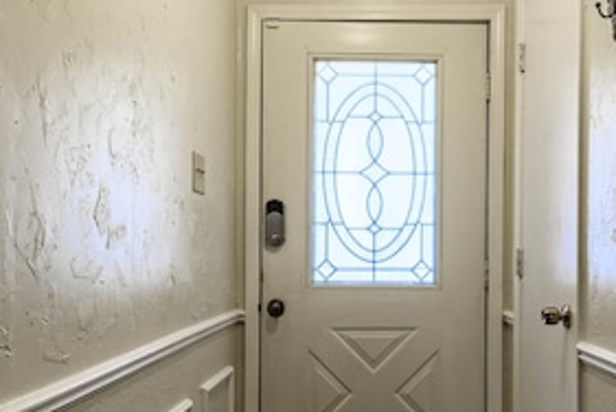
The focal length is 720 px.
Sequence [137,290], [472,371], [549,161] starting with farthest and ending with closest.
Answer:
[472,371], [549,161], [137,290]

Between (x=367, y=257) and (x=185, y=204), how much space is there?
0.97 metres

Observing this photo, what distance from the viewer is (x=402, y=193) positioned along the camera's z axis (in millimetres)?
2814

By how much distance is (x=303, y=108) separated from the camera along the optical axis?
9.41 feet

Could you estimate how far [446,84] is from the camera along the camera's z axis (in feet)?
9.29

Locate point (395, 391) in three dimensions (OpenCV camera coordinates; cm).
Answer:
(35, 74, 278)

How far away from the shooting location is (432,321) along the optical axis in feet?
9.11

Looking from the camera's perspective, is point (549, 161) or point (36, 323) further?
point (549, 161)

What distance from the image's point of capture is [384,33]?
2870 mm

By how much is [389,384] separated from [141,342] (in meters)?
1.40

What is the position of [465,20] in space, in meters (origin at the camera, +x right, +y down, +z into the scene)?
(0.63, -0.72, 2.84)

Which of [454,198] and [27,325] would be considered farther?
[454,198]

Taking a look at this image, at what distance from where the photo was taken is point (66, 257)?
1270 mm

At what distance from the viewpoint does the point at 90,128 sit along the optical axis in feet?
4.58

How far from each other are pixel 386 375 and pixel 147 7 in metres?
1.67

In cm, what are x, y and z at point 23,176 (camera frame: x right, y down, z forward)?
(-43, -4, 113)

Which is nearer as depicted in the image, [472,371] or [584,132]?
[584,132]

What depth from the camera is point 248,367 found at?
2.78 metres

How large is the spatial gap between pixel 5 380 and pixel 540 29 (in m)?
1.92

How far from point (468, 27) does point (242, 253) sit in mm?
1251

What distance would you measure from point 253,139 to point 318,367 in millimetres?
931

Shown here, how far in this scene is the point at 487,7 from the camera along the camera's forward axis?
2823 mm

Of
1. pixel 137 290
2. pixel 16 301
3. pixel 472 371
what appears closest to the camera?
pixel 16 301
